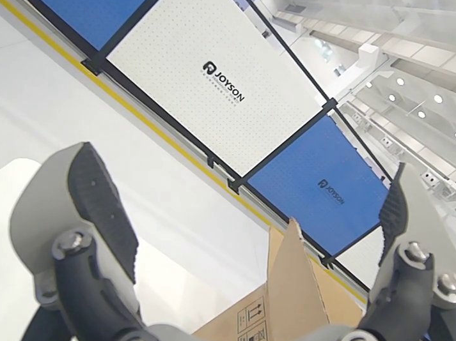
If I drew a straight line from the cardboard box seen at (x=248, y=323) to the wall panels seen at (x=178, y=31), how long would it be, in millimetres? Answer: Approximately 2062 millimetres
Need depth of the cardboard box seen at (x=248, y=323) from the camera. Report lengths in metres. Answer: Approximately 0.397 metres
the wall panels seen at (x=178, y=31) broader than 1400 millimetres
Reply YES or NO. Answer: NO
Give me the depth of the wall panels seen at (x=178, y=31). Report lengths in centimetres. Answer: Approximately 209.5 centimetres
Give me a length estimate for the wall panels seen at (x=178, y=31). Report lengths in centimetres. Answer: Approximately 141.9 centimetres
